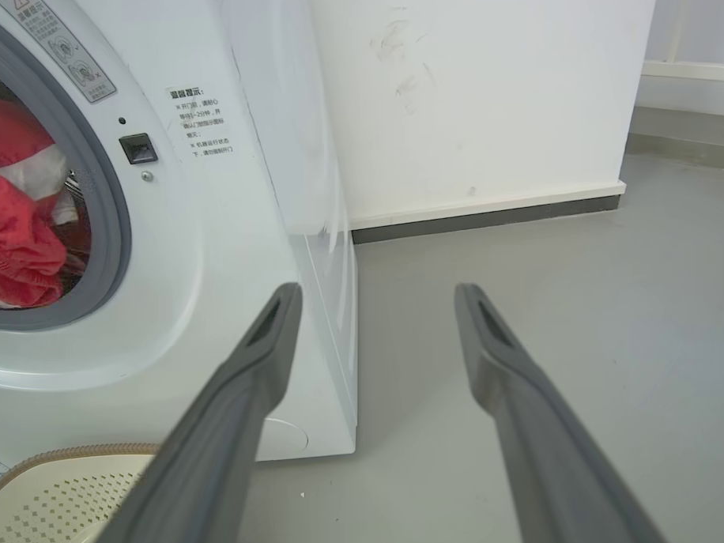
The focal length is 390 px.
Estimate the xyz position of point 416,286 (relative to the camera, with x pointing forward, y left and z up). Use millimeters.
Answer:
(876, -123, -32)

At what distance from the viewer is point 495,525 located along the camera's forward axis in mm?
477

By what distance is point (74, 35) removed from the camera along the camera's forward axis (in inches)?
10.24

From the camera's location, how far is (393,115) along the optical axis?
0.85 metres

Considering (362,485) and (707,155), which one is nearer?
(362,485)

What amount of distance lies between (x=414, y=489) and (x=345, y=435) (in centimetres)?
12.2

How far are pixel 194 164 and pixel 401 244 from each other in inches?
29.99

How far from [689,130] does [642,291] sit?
2.585ft

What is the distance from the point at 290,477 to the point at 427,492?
7.88 inches

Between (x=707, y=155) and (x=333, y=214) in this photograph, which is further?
(x=707, y=155)

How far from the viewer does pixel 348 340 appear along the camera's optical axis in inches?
24.10

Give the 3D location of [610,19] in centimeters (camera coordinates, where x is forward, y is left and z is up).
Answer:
(73.6, -48.9, 49.8)

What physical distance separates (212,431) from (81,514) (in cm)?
66.8

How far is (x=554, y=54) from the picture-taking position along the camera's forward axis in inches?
30.44

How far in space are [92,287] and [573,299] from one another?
78.4 centimetres

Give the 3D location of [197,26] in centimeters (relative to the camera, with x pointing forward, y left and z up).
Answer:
(24.2, 10.3, 15.3)

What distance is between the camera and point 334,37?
0.77m

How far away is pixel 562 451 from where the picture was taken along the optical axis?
0.212 feet

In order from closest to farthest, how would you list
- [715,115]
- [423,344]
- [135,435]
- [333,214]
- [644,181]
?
1. [135,435]
2. [333,214]
3. [423,344]
4. [644,181]
5. [715,115]

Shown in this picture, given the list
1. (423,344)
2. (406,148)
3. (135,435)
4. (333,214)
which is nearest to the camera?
(135,435)

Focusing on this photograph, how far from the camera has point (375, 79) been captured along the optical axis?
81.1 cm

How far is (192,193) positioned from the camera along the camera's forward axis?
0.31 metres

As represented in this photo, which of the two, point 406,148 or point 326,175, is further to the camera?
point 406,148
